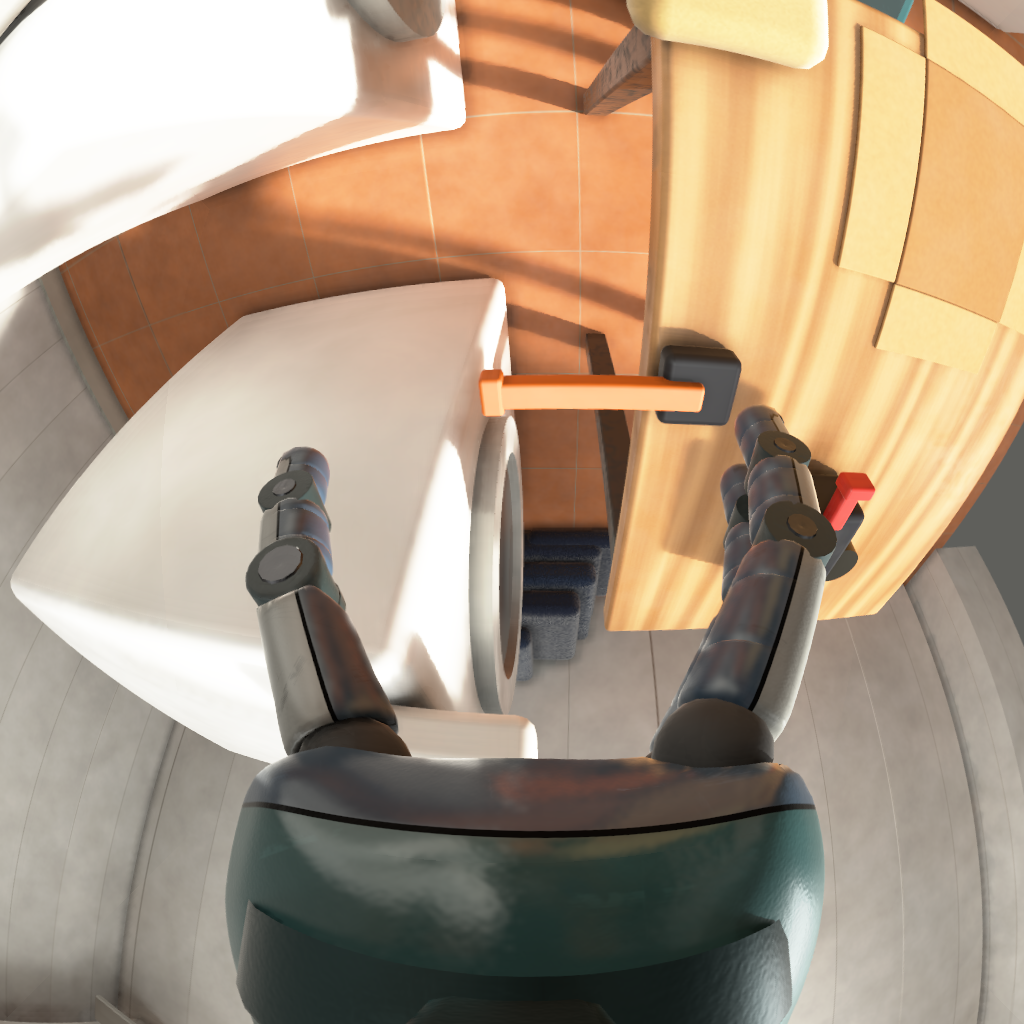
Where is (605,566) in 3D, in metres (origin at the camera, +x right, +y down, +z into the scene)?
(0.306, 0.179, 1.438)

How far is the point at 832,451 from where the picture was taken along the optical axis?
29.0 centimetres

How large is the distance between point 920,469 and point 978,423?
0.259 ft

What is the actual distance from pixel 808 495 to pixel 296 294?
1122 mm

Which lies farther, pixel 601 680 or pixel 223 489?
pixel 601 680

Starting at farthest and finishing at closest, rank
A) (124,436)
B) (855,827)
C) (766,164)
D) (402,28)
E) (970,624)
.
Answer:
1. (970,624)
2. (855,827)
3. (124,436)
4. (402,28)
5. (766,164)

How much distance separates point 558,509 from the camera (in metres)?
1.361

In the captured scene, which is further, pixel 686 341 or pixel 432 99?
pixel 432 99

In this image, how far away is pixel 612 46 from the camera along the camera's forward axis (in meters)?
0.479

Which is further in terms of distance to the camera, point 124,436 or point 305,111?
point 124,436

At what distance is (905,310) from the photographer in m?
0.195

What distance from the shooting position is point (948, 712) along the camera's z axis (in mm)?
1079

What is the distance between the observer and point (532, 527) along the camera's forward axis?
4.688 feet

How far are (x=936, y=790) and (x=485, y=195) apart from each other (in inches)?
92.61

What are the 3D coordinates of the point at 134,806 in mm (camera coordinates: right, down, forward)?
(-1427, 1113, 991)

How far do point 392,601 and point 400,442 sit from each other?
7.65 inches

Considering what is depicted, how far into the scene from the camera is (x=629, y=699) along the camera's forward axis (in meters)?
1.393

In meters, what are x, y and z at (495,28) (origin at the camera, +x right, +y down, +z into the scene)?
(-0.030, -0.876, 0.467)

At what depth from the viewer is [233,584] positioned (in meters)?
0.334

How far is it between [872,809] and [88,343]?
10.133 ft

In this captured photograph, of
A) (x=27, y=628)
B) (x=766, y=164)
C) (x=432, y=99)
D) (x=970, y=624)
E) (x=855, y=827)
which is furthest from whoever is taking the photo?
(x=970, y=624)

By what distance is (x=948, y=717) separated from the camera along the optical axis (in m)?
1.065

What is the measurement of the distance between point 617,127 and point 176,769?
236.7 centimetres
